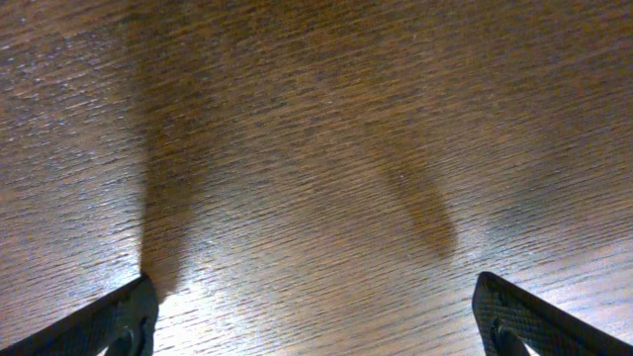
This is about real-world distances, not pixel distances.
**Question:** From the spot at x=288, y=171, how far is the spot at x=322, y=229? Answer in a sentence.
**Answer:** A string stretched from the spot at x=288, y=171 to the spot at x=322, y=229 would measure 2.1 cm.

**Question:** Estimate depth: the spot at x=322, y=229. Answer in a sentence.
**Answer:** The spot at x=322, y=229 has a depth from the camera of 9.3 cm.

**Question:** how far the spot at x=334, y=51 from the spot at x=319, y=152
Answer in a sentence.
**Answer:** The spot at x=334, y=51 and the spot at x=319, y=152 sit about 2.4 cm from each other.

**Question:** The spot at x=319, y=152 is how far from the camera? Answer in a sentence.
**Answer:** The spot at x=319, y=152 has a depth from the camera of 8.2 cm.

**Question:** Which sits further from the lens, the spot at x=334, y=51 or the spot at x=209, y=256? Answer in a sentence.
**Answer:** Comparing the spot at x=334, y=51 and the spot at x=209, y=256, the more distant object is the spot at x=209, y=256.

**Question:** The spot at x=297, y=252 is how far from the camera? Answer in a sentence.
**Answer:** Relative to the camera, the spot at x=297, y=252 sits at a depth of 9.6 cm.

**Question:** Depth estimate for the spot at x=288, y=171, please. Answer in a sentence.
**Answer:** Seen from the camera, the spot at x=288, y=171 lies at a depth of 8.3 cm.

